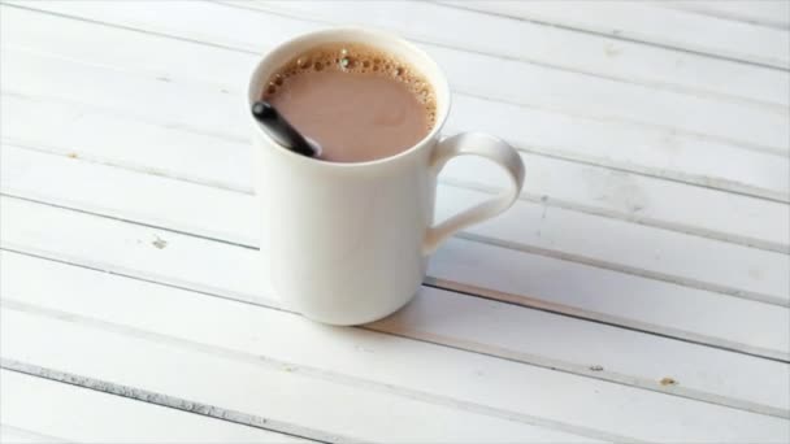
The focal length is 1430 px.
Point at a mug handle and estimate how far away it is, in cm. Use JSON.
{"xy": [487, 205], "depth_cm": 60.7}
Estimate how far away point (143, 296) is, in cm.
64.8
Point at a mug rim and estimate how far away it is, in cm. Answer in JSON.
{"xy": [361, 31], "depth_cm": 60.5}
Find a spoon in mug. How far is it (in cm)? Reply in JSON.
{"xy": [282, 130], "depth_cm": 55.1}
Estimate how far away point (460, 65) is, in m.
0.755
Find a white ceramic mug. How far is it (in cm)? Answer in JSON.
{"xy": [361, 203], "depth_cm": 57.1}
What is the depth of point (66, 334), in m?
0.634
